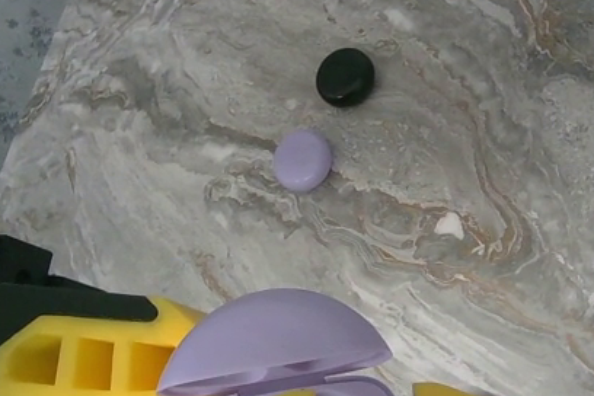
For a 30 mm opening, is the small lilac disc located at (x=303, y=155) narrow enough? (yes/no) no
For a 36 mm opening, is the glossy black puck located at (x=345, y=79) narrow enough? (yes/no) no
